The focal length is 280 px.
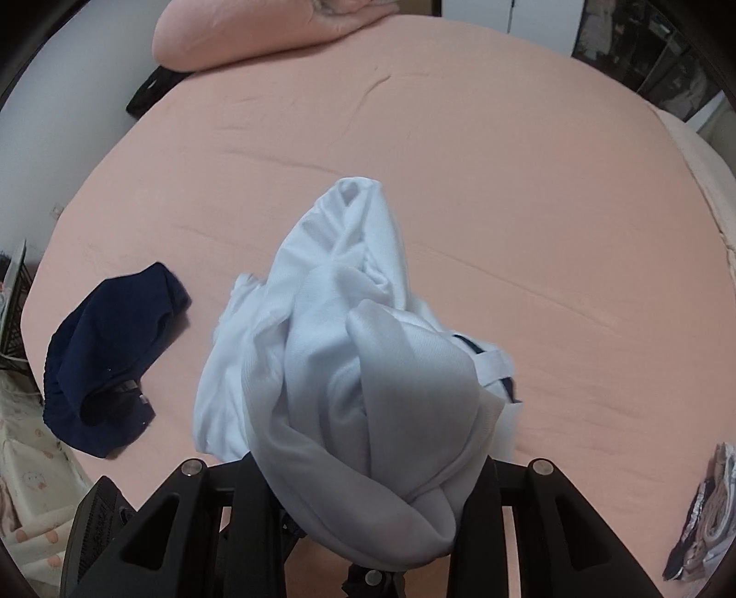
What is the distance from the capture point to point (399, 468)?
0.065m

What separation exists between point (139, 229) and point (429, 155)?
1.171 feet

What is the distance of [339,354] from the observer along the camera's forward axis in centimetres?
7.5

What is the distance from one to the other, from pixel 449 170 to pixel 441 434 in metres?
0.258

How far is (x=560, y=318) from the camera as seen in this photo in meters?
0.190

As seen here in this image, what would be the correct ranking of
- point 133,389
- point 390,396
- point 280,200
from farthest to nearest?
point 280,200, point 133,389, point 390,396

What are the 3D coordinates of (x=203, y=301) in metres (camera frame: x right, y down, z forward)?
(-0.138, -0.016, 0.212)

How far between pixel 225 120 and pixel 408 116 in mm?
284

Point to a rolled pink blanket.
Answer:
(275, 32)

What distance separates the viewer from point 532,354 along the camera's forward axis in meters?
0.185

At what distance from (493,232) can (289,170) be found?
20.9 centimetres

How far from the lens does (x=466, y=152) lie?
9.87 inches

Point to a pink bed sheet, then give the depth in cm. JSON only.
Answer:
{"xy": [528, 193], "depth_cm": 22.8}

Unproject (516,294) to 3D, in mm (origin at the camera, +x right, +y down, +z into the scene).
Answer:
(117, -21, 200)

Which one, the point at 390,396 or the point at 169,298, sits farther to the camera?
the point at 169,298

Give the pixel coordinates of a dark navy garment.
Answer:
(115,354)

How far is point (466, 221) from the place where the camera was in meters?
0.223

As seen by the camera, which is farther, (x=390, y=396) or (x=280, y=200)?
(x=280, y=200)

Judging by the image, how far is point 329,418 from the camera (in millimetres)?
72

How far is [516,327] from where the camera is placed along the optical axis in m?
0.193
